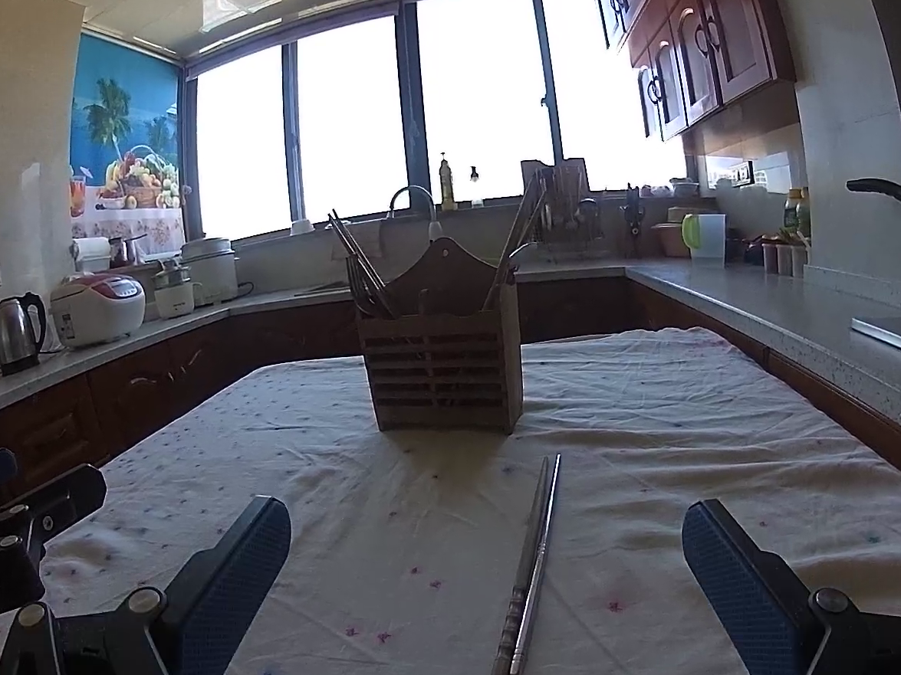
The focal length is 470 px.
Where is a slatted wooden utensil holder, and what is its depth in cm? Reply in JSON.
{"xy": [441, 365], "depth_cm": 44.0}
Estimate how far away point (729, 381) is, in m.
0.491
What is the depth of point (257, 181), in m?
2.179
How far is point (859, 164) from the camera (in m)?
0.594
